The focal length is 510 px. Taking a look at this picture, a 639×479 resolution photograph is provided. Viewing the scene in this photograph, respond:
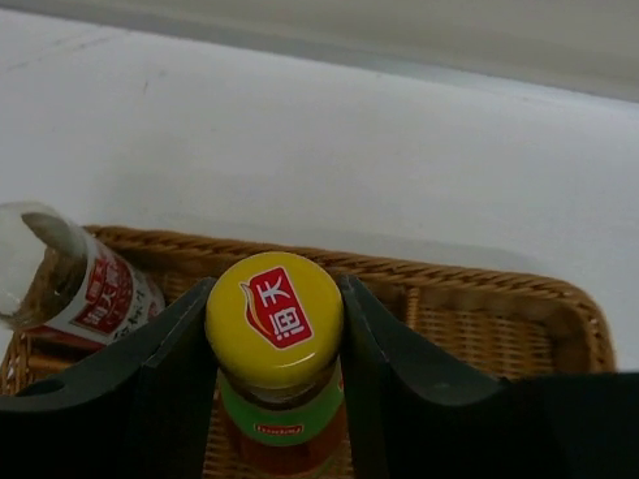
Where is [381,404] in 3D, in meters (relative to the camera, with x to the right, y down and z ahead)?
(0.008, 0.022, 0.069)

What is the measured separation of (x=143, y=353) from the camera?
0.089 metres

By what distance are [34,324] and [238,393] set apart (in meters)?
0.166

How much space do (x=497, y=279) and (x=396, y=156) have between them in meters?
0.154

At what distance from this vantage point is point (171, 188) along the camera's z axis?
1.494 ft

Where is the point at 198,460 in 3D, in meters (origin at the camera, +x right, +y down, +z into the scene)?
(-0.026, 0.047, 0.110)

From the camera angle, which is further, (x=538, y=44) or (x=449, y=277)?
(x=538, y=44)

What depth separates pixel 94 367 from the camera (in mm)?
83

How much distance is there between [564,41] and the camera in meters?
0.438

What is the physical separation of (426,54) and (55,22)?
40.0cm

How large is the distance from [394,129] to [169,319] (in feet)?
1.270

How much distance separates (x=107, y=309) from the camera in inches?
11.18

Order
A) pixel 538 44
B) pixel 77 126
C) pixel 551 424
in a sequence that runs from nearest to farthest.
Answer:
pixel 551 424, pixel 538 44, pixel 77 126

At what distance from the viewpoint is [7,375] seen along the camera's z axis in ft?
1.116

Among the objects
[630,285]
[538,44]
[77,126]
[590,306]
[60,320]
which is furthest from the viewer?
[77,126]

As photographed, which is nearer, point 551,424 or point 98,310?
point 551,424

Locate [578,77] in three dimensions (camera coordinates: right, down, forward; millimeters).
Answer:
(238, -149, 472)

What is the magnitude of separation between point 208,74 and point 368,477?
476 millimetres

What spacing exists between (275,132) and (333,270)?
0.173 m

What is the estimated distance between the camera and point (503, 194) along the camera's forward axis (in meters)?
0.434

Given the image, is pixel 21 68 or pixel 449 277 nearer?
pixel 449 277

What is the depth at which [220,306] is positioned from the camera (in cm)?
11.6

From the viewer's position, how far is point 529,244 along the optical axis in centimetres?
41.8
